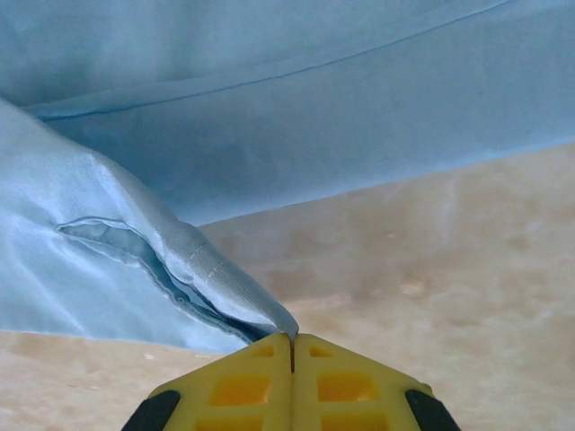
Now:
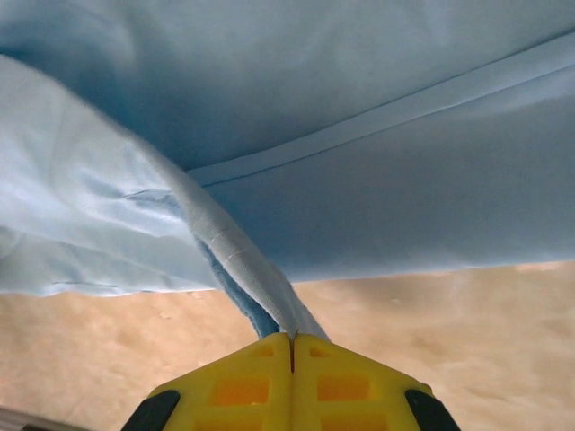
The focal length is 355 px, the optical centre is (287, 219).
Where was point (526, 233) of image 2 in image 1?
[498, 158]
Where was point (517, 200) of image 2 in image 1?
[493, 129]
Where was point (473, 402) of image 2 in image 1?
[453, 333]
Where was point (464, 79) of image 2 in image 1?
[460, 26]
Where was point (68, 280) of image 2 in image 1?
out of view
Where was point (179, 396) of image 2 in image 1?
on the gripper
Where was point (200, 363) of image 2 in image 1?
[147, 357]
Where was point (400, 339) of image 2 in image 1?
[391, 278]
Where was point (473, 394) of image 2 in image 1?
[452, 325]
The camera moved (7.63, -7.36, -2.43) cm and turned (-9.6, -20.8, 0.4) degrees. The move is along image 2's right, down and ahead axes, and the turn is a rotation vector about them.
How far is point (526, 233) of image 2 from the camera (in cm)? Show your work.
In image 1: (498, 158)
Lens distortion: small
Corrected for the turn = (498, 158) rotated by (9.6, 20.8, -0.4) degrees = (756, 53)
Parallax in x = 756 - 526 = 230 px
Pixels from centre = 756 - 287 = 469 px
Depth = (focal length * move right - pixels from centre * move ahead) / parallax = (355 * 7.63 - 469 * (-2.43)) / 230 = (2708.65 - (-1139.67)) / 230 = 3848.32 / 230 = 16.7 cm
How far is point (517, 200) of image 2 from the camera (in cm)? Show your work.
In image 1: (493, 129)
Lens distortion: small
Corrected for the turn = (493, 129) rotated by (9.6, 20.8, -0.4) degrees = (753, 8)
Parallax in x = 753 - 517 = 236 px
Pixels from centre = 753 - 287 = 466 px
Depth = (focal length * move right - pixels from centre * move ahead) / parallax = (355 * 7.63 - 466 * (-2.43)) / 236 = (2708.65 - (-1132.38)) / 236 = 3841.03 / 236 = 16.3 cm
